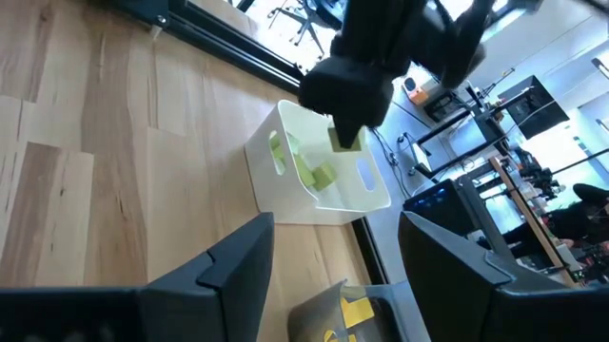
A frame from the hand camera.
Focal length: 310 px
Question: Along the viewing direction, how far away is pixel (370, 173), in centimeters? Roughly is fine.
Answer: Approximately 50 cm.

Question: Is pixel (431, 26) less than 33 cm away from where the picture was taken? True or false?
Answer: true

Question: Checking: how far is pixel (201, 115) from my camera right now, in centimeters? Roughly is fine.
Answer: Approximately 39 cm.

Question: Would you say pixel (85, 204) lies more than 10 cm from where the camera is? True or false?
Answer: true

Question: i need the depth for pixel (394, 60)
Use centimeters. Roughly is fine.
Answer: The depth is 27 cm.

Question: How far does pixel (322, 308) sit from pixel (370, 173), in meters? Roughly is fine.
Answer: Looks like 0.26 m.

